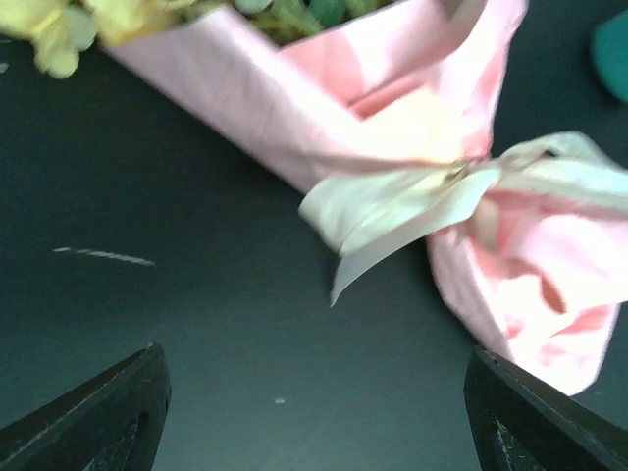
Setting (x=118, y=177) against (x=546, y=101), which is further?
(x=546, y=101)

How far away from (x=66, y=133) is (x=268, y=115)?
4.00 inches

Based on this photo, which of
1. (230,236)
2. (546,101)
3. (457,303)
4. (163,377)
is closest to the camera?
(163,377)

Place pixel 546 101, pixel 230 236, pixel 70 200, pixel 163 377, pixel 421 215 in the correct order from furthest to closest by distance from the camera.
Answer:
pixel 546 101 > pixel 230 236 > pixel 70 200 > pixel 421 215 > pixel 163 377

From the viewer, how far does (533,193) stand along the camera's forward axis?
19.0 centimetres

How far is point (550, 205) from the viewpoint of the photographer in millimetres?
191

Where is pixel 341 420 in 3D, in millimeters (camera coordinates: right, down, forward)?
(15, 104, 219)

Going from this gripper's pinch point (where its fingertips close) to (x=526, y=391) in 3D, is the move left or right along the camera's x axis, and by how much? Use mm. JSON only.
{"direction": "right", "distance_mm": 38}

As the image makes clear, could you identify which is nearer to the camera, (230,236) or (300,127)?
(300,127)

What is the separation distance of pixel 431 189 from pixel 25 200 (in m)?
0.184

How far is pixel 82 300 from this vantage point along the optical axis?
17.6cm

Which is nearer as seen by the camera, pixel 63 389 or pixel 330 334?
pixel 63 389

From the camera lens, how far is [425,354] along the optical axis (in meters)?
0.253

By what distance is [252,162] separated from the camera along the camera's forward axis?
0.743ft

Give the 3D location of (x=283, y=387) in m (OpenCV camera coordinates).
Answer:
(-0.017, 0.081, 0.208)

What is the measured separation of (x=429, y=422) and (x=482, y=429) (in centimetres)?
17.9

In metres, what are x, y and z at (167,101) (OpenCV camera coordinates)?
(-0.082, -0.076, 0.211)

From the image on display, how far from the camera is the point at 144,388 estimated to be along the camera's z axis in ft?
0.270

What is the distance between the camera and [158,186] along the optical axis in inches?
7.90

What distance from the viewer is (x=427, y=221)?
6.23 inches

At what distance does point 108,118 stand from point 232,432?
172 mm

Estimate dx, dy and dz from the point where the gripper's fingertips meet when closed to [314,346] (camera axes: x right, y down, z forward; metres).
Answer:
(-0.001, 0.029, 0.125)

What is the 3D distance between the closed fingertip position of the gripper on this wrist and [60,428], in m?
0.055

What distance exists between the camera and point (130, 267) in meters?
0.187

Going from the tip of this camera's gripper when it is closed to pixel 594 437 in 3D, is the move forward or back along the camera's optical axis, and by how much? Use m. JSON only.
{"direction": "back", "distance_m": 0.041}

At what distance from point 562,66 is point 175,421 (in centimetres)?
48.5

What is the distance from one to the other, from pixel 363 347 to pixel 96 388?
0.600 ft
